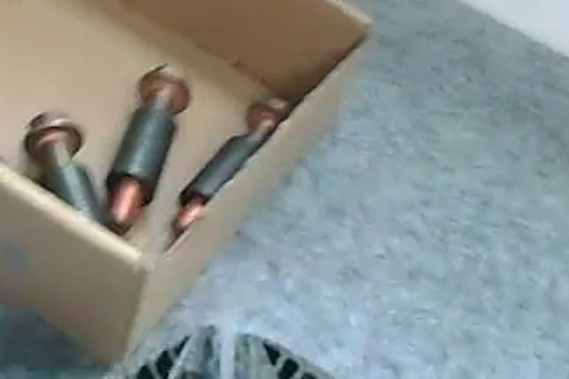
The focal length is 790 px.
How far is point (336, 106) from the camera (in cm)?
31.3
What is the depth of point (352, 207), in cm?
30.6
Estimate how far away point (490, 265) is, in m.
0.31
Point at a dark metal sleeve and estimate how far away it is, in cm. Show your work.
Pixel: (150, 134)
Opposite edges: (121, 144), (164, 159)
Size in the image = √((164 - 121)² + (159 - 144)²) = 46 px
Physical size ≈ 1.6 cm
Distance = focal length × physical size / size in the image = 790 × 1.6 / 46 = 27.5 cm
